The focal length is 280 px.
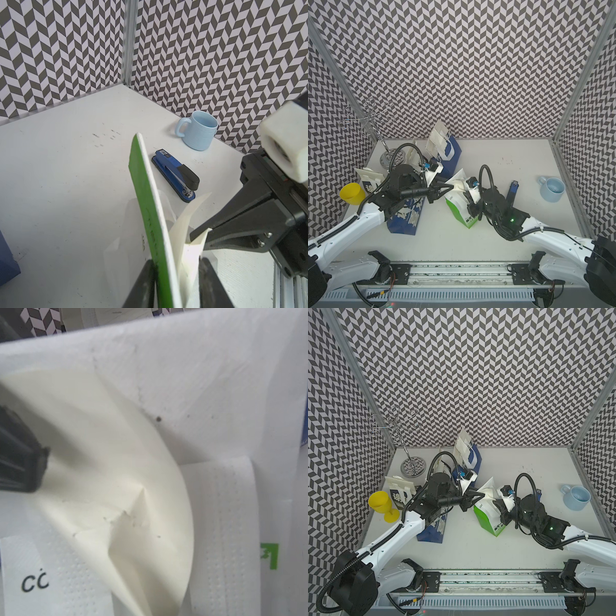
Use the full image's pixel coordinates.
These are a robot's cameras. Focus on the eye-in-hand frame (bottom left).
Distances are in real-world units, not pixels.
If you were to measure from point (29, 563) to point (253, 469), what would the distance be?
0.090 metres

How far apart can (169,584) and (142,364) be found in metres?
0.063

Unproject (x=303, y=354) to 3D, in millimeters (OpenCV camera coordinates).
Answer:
(45, -30, 89)

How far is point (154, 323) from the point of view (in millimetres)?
80

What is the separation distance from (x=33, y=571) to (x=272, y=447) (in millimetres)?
98

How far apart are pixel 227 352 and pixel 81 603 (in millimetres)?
90

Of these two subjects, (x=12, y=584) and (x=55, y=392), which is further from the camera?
(x=12, y=584)

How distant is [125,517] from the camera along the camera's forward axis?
3.49 inches

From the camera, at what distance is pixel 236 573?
103 millimetres

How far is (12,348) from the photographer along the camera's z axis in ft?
0.268

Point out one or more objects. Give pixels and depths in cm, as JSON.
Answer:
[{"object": "cream receipt", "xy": [112, 473], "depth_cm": 9.1}]

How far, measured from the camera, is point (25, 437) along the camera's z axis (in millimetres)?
73

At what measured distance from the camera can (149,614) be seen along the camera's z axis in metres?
0.082

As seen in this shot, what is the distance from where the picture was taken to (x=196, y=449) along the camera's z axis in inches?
3.72

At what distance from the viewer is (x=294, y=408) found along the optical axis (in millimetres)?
94

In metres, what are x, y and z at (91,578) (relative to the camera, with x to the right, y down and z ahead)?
(-0.022, 0.039, 0.097)

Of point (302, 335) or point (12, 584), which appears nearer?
point (302, 335)

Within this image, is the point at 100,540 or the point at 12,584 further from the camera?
the point at 12,584
